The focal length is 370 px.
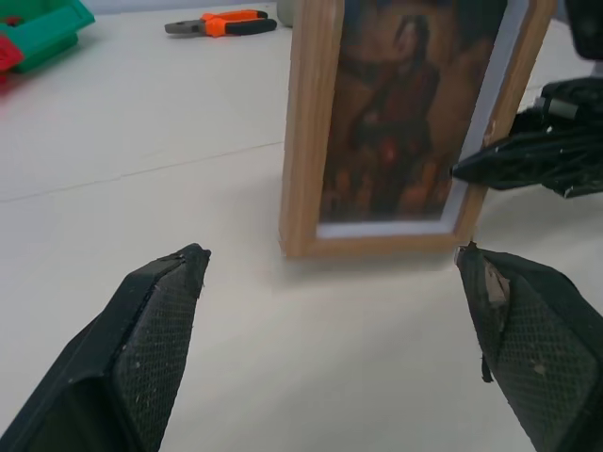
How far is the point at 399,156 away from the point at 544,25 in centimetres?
8.8

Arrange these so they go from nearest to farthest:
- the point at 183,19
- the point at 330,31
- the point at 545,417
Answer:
the point at 545,417
the point at 330,31
the point at 183,19

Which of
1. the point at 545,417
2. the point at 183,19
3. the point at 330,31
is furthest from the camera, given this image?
the point at 183,19

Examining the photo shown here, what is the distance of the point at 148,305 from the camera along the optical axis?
0.068 metres

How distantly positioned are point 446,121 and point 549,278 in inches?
5.82

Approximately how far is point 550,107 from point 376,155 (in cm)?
9.3

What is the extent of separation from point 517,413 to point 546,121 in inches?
7.01

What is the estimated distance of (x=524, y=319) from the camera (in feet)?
0.234

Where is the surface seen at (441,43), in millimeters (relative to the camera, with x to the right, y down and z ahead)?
(68, -90, 179)

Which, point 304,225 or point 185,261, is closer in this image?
point 185,261

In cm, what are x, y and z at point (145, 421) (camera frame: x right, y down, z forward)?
(-2.8, 3.5, 6.5)

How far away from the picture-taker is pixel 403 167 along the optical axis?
8.38 inches

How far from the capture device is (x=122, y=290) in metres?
0.071

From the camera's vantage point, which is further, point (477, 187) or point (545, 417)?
point (477, 187)

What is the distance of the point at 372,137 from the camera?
20.0 cm

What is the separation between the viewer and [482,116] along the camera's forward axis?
19.7cm

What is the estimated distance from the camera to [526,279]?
0.072m

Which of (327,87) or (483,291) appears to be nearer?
(483,291)

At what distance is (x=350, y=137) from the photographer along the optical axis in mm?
197

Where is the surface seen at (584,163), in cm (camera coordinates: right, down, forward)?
(14.7, -3.3, 19.1)

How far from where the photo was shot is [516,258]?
8.1 centimetres

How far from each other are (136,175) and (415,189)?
0.764ft
